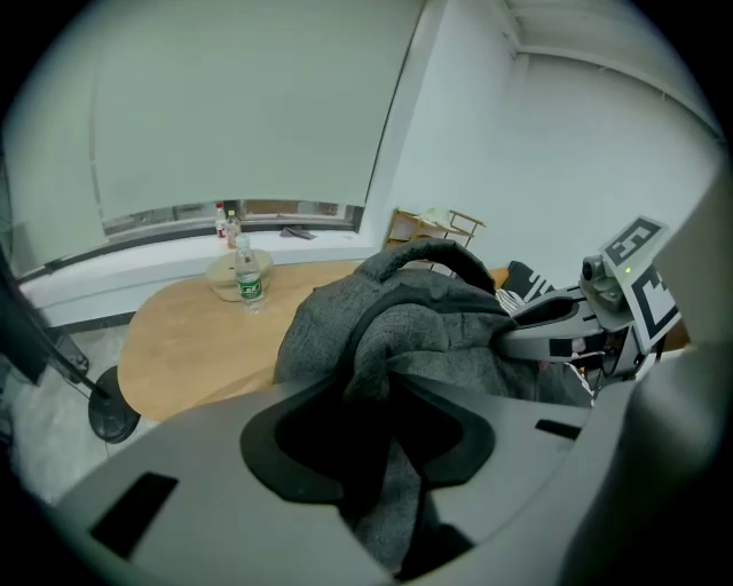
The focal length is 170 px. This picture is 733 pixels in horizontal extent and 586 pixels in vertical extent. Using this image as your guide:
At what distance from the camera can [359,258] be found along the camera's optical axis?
1436 mm

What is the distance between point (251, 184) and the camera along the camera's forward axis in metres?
0.887

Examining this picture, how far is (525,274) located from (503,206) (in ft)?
2.877

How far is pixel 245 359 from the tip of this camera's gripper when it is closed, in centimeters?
46.0

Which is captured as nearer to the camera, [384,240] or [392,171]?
[392,171]

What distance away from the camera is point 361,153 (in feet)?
3.700

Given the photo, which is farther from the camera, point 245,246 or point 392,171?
point 392,171

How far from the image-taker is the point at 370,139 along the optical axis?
1.077 m

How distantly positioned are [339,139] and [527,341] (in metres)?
1.456

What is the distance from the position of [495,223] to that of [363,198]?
1.623m

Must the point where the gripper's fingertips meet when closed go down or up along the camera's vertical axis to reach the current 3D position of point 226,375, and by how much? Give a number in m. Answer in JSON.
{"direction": "down", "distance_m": 0.161}

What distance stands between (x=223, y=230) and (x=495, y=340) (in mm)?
1372

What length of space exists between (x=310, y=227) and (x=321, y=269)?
2.696 feet

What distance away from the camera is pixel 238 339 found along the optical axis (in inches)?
17.15

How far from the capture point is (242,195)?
890 millimetres

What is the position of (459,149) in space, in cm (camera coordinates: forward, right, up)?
(121.5, 83.9, 131.0)

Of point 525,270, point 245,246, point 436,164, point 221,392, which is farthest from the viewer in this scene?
point 525,270

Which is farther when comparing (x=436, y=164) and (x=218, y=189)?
(x=436, y=164)

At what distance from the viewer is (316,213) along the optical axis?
5.352ft

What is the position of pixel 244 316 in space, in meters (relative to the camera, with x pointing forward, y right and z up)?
(0.503, -0.410, -0.082)

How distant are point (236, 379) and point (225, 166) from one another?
1176 millimetres

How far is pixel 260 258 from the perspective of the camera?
593 mm

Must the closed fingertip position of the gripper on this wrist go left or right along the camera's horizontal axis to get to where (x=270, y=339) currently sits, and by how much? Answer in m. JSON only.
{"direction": "left", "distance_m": 0.292}

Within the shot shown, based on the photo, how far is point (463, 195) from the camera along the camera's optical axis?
5.288 feet

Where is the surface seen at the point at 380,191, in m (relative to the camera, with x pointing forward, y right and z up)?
(1.262, 0.100, 0.796)

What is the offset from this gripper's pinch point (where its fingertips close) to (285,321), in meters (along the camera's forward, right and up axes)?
(0.410, -0.271, -0.040)

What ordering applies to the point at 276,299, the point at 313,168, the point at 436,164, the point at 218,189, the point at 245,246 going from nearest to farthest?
1. the point at 245,246
2. the point at 276,299
3. the point at 218,189
4. the point at 313,168
5. the point at 436,164
